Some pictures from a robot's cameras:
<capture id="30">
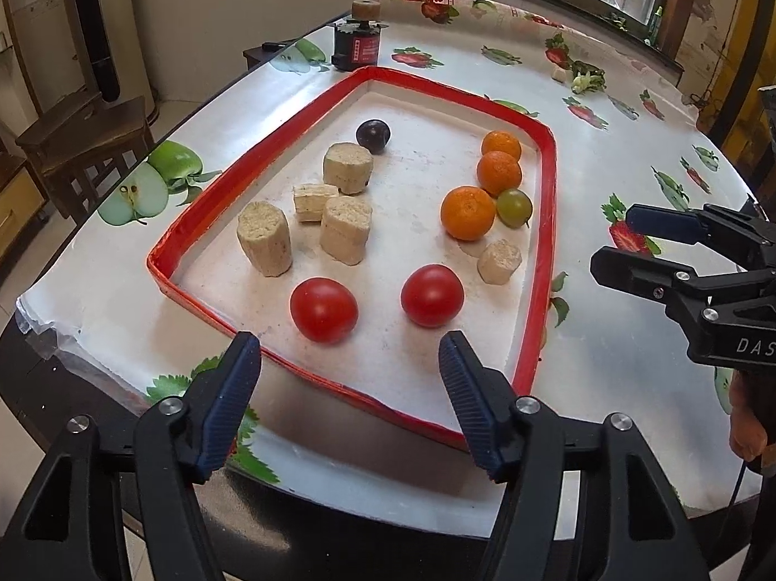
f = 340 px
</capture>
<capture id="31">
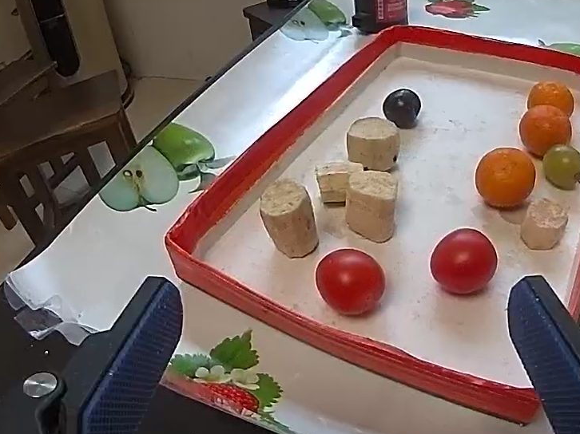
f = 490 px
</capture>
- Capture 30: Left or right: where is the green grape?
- Right.
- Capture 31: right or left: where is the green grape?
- Right.
